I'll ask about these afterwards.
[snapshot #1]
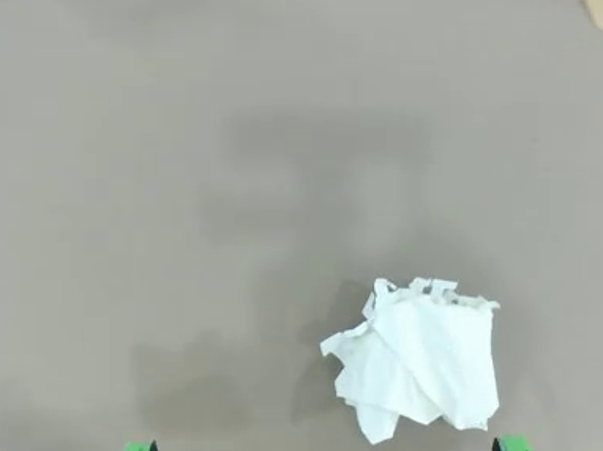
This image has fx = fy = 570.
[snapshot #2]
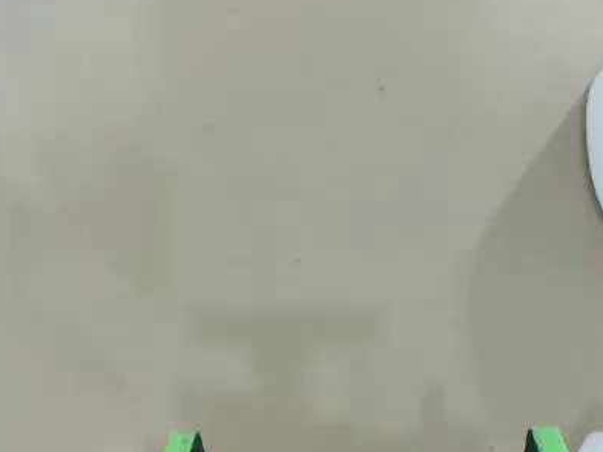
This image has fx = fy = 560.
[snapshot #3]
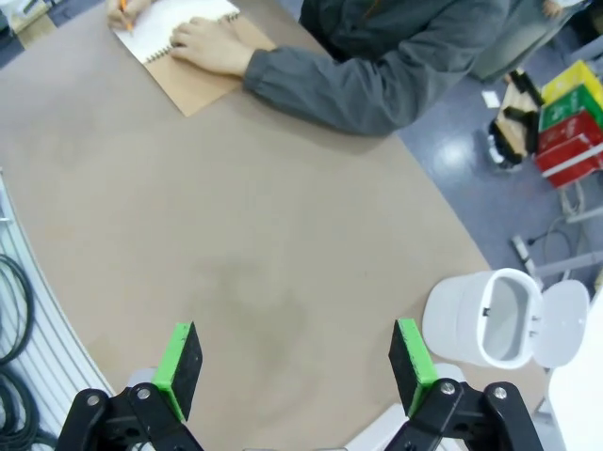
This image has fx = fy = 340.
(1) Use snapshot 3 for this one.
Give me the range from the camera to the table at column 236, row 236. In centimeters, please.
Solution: Its depth is about 47.1 cm.
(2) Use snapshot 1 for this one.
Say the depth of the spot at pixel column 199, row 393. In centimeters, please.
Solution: 22.5 cm or so.
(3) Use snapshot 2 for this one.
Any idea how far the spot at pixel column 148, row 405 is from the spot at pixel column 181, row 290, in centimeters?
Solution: Just about 5.4 cm.
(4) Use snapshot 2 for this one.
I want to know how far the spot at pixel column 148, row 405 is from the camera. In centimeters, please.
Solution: The depth is 23.5 cm.
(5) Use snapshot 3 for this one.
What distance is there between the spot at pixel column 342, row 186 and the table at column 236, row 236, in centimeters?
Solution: Just about 17.6 cm.
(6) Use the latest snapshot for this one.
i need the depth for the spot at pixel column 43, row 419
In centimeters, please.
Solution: Estimated at 45.4 cm.
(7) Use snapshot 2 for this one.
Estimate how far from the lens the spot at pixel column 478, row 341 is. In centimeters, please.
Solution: Depth: 24.8 cm.
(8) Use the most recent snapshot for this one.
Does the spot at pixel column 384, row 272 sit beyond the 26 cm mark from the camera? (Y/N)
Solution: Y
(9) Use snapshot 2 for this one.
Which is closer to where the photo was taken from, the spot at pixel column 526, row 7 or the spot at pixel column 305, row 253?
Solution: The closer one is the spot at pixel column 305, row 253.
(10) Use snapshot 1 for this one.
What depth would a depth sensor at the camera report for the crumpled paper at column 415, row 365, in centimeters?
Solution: The crumpled paper at column 415, row 365 sits about 20.0 cm away.
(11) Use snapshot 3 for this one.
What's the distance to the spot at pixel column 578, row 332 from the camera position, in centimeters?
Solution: Depth: 29.6 cm.
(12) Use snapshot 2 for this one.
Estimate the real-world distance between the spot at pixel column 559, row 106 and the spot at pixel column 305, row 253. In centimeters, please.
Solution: Just about 16.2 cm.
